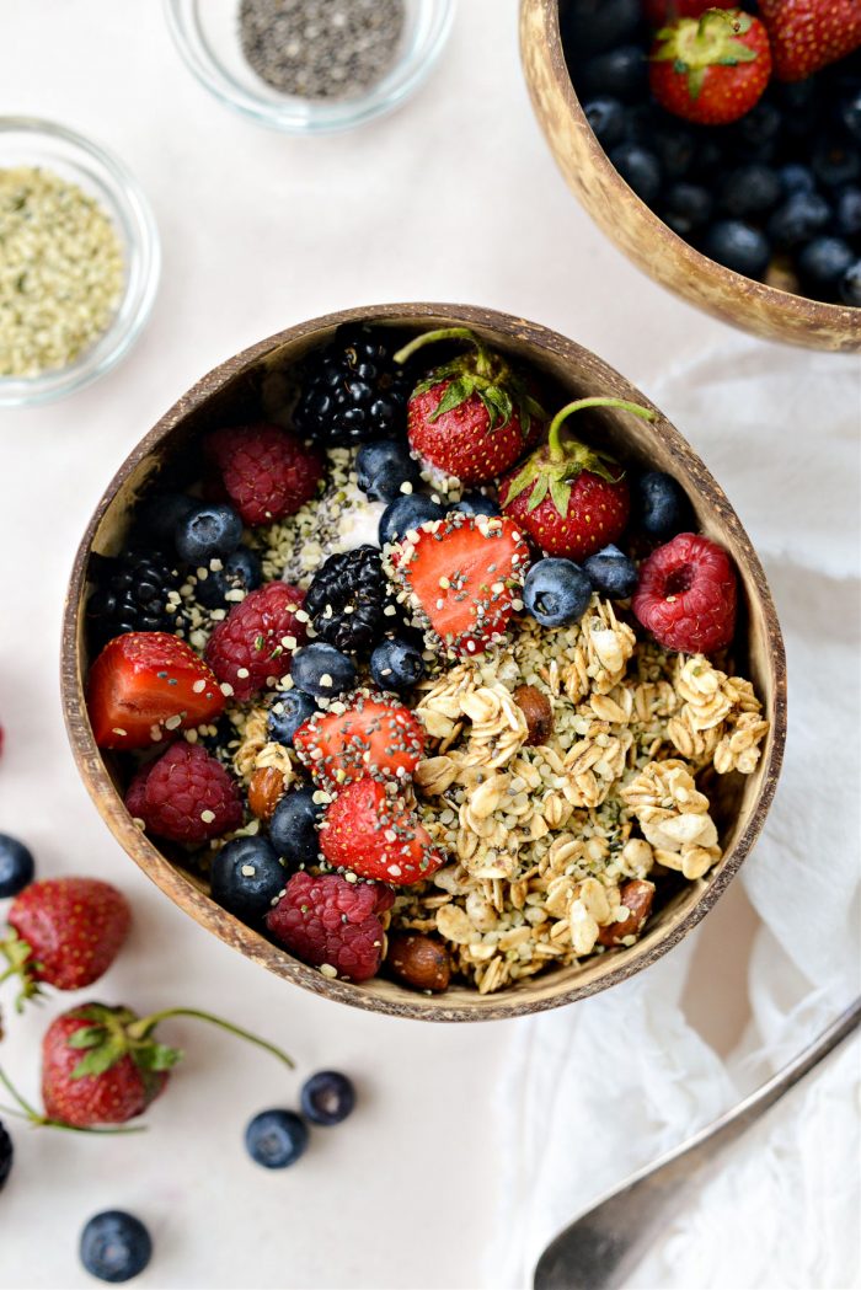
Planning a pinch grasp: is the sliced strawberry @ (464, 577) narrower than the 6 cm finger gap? Yes.
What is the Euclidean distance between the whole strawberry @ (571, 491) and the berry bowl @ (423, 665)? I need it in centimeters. 4.2
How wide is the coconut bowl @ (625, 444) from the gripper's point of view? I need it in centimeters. 13.0
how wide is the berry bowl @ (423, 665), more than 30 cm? No.
